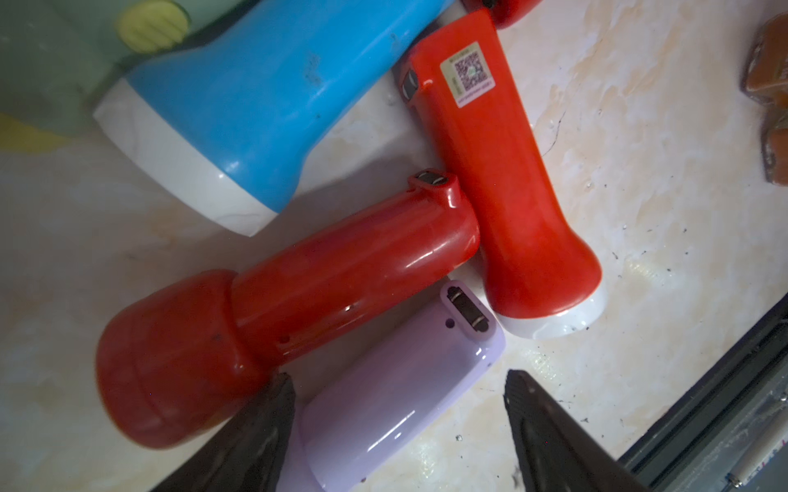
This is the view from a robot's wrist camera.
distance from fingertips to the red flashlight located at column 239, row 324: 5.6 centimetres
camera range to the lilac flashlight located at column 383, row 408: 10.1 centimetres
up/down move to align with the lilac flashlight located at column 383, row 408 (tool frame): Down: 1.0 centimetres
left/right shift for the lilac flashlight located at column 383, row 408: Left: 0.5 centimetres
